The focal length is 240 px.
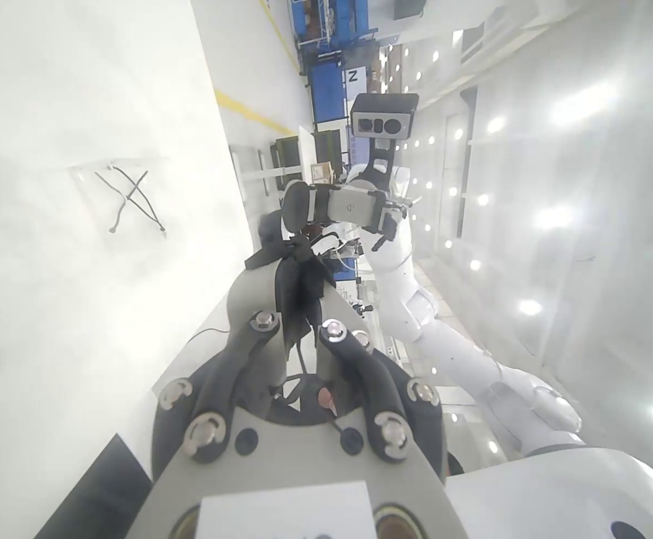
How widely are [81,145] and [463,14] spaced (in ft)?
21.82

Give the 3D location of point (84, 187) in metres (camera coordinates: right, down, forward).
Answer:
(-0.242, -0.082, 0.222)

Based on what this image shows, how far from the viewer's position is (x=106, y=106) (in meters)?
0.25

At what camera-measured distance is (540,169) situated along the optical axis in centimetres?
407.0

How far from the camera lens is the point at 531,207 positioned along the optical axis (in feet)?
13.98

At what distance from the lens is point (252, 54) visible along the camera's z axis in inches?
98.68

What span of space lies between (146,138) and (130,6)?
164 millimetres

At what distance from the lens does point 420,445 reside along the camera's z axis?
65 mm

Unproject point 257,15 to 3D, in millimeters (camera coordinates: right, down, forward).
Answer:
(-821, -2963, 2770)

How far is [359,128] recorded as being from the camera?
283 millimetres

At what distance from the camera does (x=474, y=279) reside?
5.42 metres

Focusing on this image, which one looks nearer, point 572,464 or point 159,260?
point 159,260

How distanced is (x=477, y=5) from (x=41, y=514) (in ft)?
22.84

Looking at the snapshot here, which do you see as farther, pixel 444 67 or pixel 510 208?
pixel 444 67

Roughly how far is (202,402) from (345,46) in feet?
21.05

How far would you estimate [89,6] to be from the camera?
0.776 ft

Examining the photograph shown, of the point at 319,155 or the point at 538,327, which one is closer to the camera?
the point at 319,155
